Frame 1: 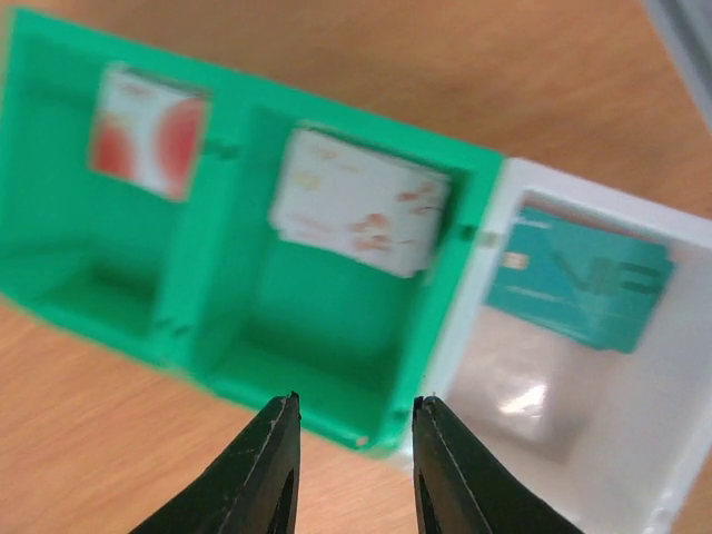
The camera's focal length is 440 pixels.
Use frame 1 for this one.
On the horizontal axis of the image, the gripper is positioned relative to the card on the right.
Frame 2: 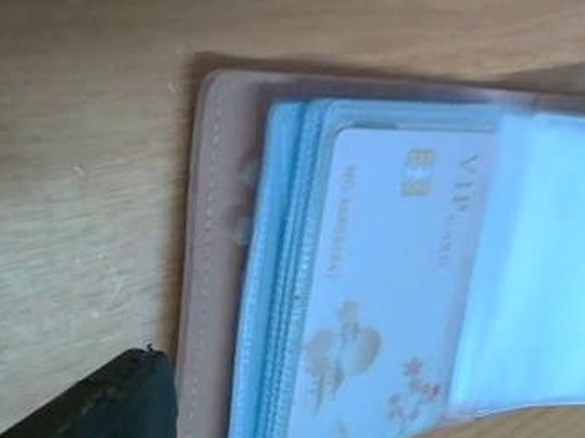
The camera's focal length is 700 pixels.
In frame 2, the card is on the right.
